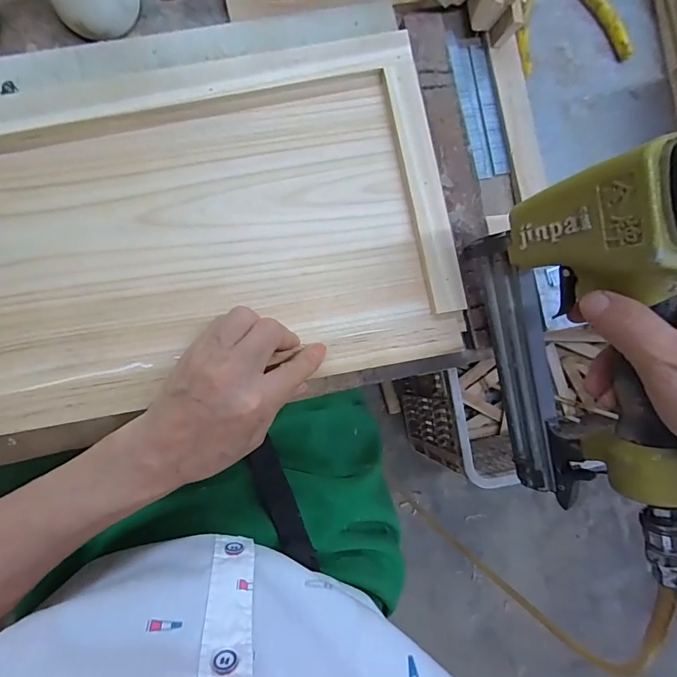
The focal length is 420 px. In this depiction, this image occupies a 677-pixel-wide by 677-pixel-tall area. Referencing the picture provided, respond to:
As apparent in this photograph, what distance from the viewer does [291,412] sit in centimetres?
38.2

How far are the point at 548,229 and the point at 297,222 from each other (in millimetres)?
175

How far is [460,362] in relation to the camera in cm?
36.5

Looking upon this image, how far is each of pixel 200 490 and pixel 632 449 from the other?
0.319 metres

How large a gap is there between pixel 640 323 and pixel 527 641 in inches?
45.35

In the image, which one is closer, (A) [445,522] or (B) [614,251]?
(B) [614,251]

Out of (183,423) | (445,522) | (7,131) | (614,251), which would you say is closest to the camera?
(614,251)

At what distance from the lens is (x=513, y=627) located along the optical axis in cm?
103.4

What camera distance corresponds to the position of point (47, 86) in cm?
30.3

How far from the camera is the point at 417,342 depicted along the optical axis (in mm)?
334

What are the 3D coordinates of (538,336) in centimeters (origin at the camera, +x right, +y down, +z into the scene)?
(14.5, 0.0, 31.9)

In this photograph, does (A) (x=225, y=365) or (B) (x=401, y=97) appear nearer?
(A) (x=225, y=365)

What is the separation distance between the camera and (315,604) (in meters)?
0.238

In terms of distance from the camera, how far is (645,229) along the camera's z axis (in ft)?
0.677

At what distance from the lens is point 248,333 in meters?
0.265

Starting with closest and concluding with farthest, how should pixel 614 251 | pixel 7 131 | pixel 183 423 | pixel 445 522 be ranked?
pixel 614 251
pixel 183 423
pixel 7 131
pixel 445 522

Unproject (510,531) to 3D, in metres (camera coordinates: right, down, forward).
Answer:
(0.434, 0.498, 1.078)

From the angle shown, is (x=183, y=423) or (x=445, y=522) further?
(x=445, y=522)

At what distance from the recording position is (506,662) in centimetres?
102.9

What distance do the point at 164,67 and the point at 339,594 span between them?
0.385m

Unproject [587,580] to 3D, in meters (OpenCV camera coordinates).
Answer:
(0.633, 0.624, 1.086)

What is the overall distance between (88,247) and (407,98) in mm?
274

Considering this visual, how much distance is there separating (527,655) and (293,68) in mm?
1312
